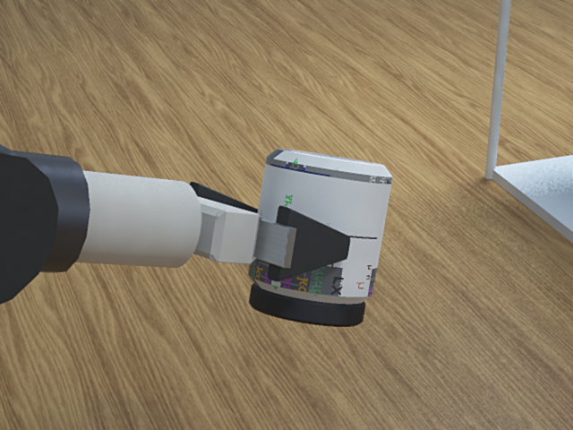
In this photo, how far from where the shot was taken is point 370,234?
75.8 centimetres

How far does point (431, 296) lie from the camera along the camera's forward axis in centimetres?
123.9

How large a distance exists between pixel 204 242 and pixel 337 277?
9.5 cm

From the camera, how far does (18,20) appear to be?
2.080 m

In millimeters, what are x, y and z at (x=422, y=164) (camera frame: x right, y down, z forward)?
(172, -64, 1542)

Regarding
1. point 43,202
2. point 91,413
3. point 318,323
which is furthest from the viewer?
point 91,413

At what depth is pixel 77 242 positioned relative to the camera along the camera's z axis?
0.648m

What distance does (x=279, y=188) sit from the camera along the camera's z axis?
75.4cm

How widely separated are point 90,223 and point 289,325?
55.1 cm

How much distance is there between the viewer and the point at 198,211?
2.295 ft

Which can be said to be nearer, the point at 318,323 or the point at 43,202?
the point at 43,202

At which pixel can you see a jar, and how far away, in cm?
[337, 207], 74.3 cm

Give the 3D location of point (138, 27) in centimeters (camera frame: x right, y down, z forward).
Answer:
(-25.0, -31.6, 204.9)

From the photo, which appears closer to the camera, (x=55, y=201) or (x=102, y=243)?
(x=55, y=201)

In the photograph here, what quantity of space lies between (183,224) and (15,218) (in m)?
0.112

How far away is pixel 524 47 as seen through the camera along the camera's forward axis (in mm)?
1967

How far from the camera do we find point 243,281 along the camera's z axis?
4.148 ft

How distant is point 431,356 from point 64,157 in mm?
561
